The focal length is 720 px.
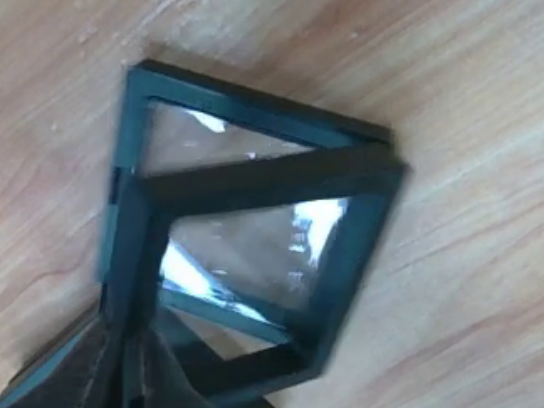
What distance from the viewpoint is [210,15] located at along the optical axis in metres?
0.180

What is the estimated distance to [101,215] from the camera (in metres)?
0.214

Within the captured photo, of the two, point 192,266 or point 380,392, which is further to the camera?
point 380,392

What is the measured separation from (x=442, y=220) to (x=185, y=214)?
0.080 meters

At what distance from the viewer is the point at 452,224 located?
0.194 meters

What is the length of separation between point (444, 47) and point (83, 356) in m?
0.110

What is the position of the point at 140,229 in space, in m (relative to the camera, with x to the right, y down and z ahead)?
(-0.026, 0.005, 0.136)

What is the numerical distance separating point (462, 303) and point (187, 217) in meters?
0.096

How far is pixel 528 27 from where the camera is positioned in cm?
16.9

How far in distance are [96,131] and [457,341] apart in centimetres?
11.7

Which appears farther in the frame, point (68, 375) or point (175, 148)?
point (175, 148)

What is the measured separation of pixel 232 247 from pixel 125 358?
77 mm

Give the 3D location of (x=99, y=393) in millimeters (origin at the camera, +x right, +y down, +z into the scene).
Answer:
(-24, 27, 98)

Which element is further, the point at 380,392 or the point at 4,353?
the point at 4,353

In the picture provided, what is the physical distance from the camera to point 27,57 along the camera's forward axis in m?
0.194

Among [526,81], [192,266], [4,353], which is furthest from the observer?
[4,353]

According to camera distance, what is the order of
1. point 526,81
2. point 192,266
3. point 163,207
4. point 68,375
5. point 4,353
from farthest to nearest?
point 4,353 > point 192,266 > point 526,81 > point 163,207 > point 68,375

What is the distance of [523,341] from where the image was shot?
0.675 feet

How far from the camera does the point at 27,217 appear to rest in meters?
0.219

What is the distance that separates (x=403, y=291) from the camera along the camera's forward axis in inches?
8.11

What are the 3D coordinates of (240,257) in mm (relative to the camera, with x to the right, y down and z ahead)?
(-9, 14, 193)

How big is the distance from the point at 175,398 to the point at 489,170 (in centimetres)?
11.5

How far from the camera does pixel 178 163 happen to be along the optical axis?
194mm
